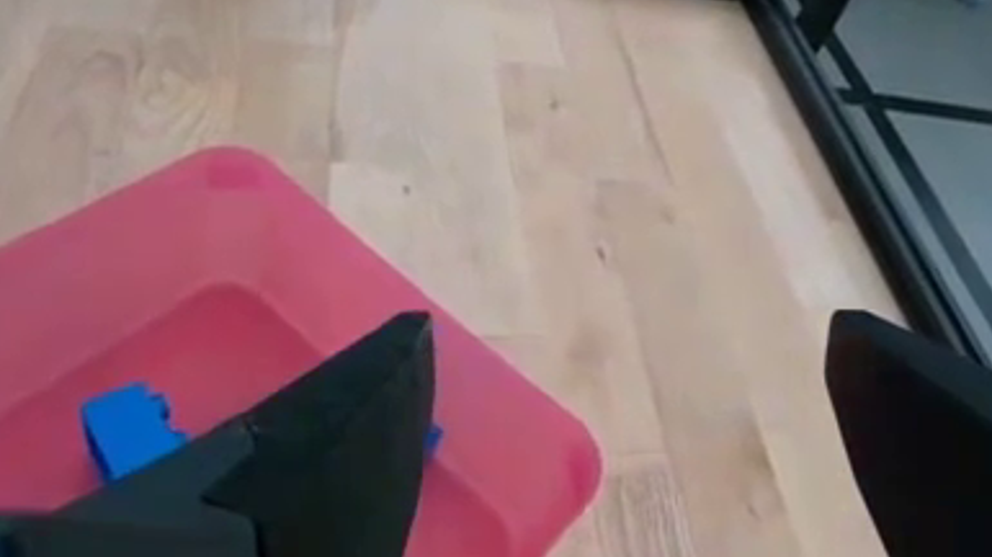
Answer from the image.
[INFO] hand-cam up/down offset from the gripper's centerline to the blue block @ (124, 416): 99 millimeters down
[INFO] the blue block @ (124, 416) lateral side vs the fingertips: Left
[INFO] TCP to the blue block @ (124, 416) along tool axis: 124 millimeters
